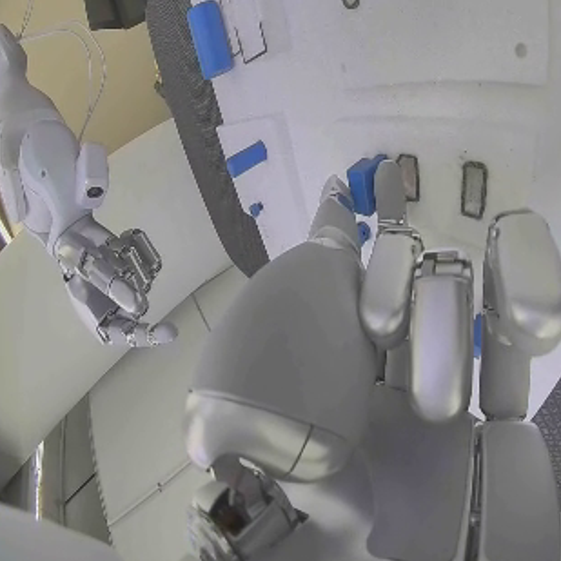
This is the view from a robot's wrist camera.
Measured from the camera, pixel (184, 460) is 95.3cm away.
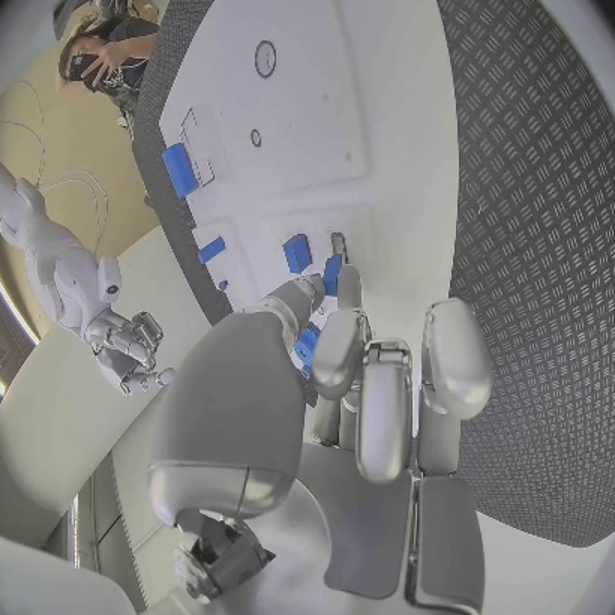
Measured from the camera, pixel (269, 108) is 12.0cm away.
